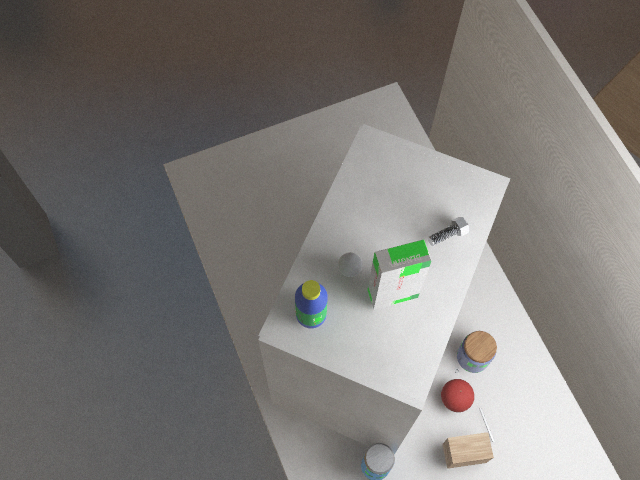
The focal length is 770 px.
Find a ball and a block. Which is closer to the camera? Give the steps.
Ball: at (350, 264), depth ≈ 136.2 cm
Block: at (467, 450), depth ≈ 169.7 cm
Comparison: 136.2 < 169.7
Closer: ball
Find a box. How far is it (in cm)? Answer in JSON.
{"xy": [398, 274], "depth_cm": 124.0}
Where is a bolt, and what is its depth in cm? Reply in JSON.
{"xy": [448, 232], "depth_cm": 141.1}
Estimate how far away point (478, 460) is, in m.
1.70
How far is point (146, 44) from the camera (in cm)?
340.7
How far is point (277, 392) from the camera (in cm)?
167.7
